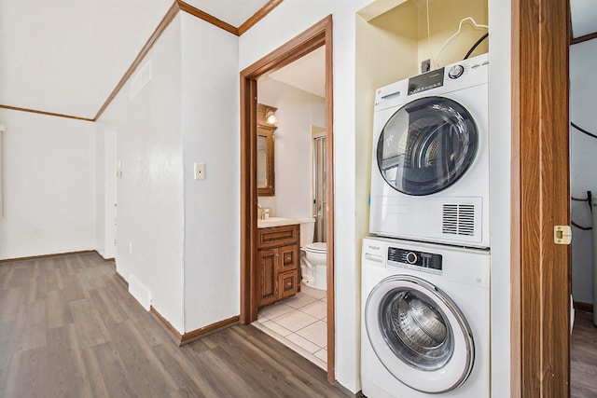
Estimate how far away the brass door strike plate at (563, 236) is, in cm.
86.7
